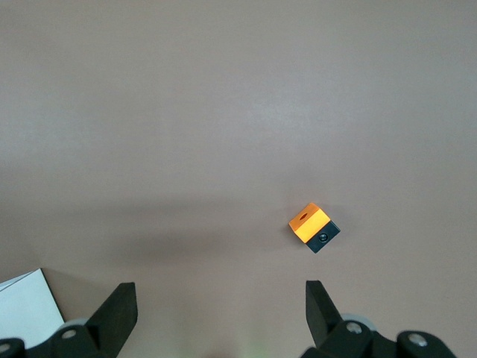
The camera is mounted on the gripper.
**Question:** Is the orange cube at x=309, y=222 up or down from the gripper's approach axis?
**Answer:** Down

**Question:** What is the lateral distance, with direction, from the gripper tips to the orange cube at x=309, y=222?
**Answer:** Right: 6.1 inches

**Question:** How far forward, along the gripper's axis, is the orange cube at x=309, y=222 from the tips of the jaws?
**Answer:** 16.2 inches

